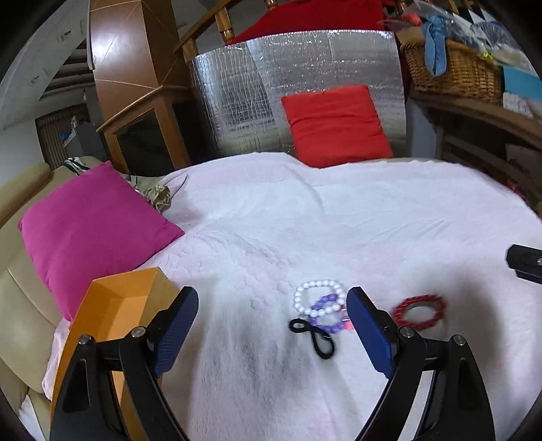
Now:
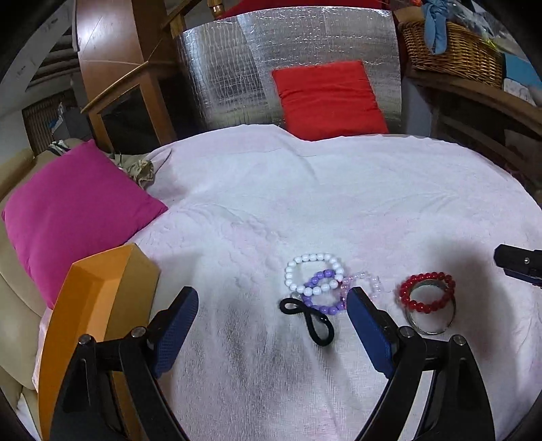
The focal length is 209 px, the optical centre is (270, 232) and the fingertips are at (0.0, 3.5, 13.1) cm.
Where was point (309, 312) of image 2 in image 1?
[314, 331]
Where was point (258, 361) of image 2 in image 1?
[269, 371]
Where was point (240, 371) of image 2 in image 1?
[254, 380]
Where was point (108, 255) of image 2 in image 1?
[131, 276]
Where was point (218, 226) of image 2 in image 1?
[233, 253]
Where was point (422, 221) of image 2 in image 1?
[417, 248]
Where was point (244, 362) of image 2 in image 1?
[258, 373]
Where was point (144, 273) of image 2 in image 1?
[166, 294]
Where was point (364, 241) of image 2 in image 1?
[364, 268]
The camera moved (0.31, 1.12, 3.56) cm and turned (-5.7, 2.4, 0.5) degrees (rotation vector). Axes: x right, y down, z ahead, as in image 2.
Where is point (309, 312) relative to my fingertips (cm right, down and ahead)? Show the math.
In image 1: (314, 331)
Lens distortion: too large to triangulate
Depth ≈ 19.2 cm
Right of the camera ≈ 3.9 cm
Down from the camera ≈ 7.8 cm
Offset = (right, down, depth) − fingertips = (3.9, 7.8, 19.2) − (0.0, 3.5, 13.1) = (3.9, 4.3, 6.1) cm
Would the fingertips close on that exact spot? no
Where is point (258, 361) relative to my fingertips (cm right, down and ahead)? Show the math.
In image 1: (269, 371)
Lens distortion: too large to triangulate
Depth ≈ 16.6 cm
Right of the camera ≈ -1.1 cm
Down from the camera ≈ 11.8 cm
Offset = (right, down, depth) − fingertips = (-1.1, 11.8, 16.6) − (0.0, 3.5, 13.1) = (-1.1, 8.3, 3.5) cm
Would the fingertips close on that exact spot? no
